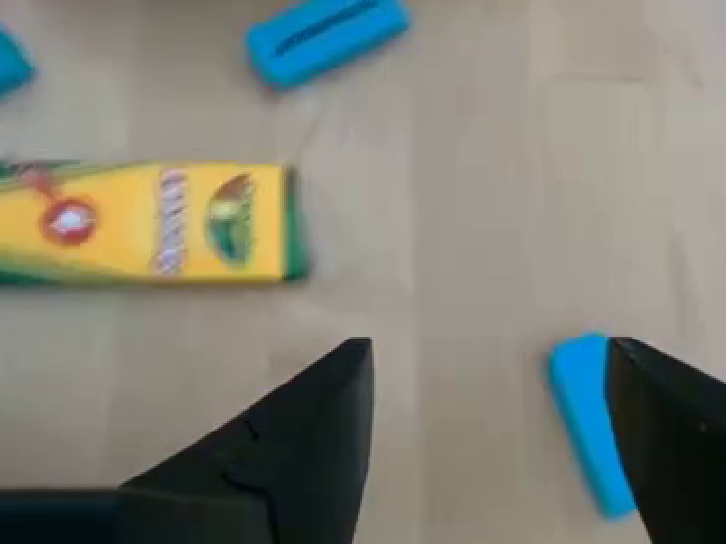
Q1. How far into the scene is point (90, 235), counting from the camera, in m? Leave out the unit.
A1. 0.204

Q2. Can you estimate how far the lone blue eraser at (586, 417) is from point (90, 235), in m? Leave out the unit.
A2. 0.166

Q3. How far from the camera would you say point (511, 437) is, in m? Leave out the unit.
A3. 0.212

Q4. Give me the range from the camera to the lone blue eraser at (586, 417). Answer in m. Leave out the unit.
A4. 0.203

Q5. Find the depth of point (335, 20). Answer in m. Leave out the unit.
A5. 0.220

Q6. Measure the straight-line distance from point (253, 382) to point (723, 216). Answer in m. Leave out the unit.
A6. 0.185

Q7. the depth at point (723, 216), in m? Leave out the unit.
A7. 0.234

